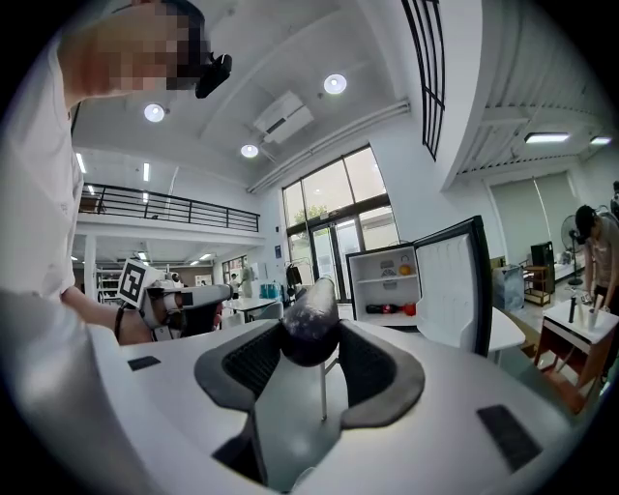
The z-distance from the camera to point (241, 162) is 463 cm.
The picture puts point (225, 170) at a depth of 430 cm.
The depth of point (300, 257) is 476 cm.
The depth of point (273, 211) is 511 cm.
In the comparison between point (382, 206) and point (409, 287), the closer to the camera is point (409, 287).
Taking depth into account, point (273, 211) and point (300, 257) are 196 cm apart.
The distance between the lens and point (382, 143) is 310 cm.
